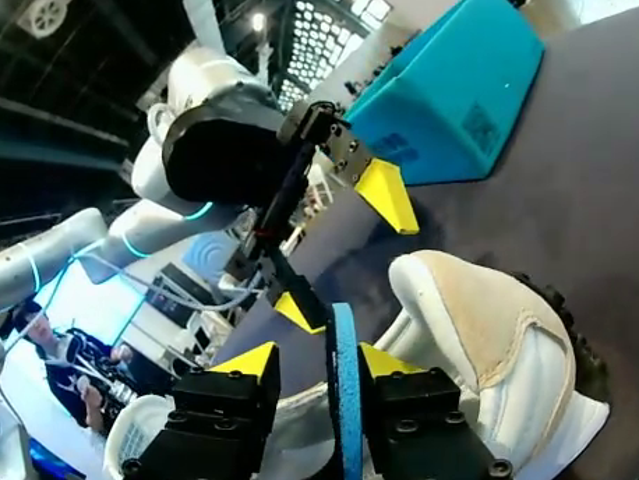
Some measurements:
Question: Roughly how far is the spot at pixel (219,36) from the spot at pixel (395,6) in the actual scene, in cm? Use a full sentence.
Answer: Measured in 3D, the distance from the spot at pixel (219,36) to the spot at pixel (395,6) is 373 centimetres.

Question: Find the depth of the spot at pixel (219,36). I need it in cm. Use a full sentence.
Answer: The spot at pixel (219,36) is at a depth of 501 centimetres.

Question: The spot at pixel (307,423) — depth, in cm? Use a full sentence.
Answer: The range from the camera to the spot at pixel (307,423) is 12 centimetres.

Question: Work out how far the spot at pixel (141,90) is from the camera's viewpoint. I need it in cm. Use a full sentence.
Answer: The z-distance from the camera to the spot at pixel (141,90) is 466 centimetres.

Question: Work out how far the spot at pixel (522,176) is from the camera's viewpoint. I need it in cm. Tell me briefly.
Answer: The spot at pixel (522,176) sits 22 centimetres from the camera.

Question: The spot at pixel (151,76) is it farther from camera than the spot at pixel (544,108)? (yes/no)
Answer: yes

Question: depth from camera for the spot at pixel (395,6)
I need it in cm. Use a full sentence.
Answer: The estimated depth of the spot at pixel (395,6) from the camera is 418 centimetres.

